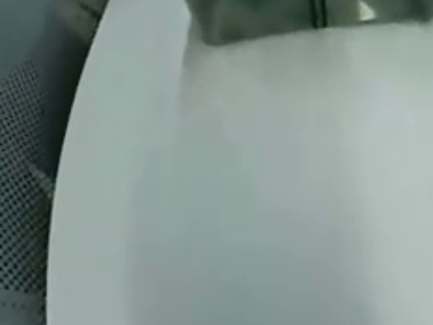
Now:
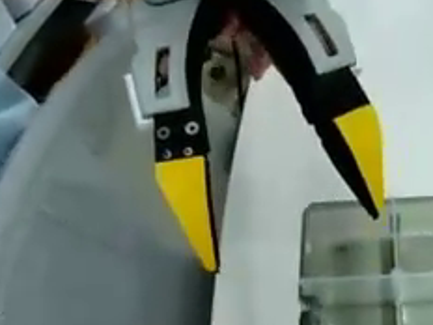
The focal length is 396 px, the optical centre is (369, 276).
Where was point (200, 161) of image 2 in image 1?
moved
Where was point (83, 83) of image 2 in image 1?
moved
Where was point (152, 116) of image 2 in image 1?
moved
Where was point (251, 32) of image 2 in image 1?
out of view
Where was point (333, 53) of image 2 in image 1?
out of view
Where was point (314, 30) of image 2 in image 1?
out of view
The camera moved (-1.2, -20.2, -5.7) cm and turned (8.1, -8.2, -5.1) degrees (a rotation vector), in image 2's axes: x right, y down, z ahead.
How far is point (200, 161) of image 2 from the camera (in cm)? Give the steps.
Same point in image 1: it moved, so can't triangulate
Depth ≈ 13.9 cm
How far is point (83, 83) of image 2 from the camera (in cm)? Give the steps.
Same point in image 1: it moved, so can't triangulate
Depth ≈ 20.6 cm
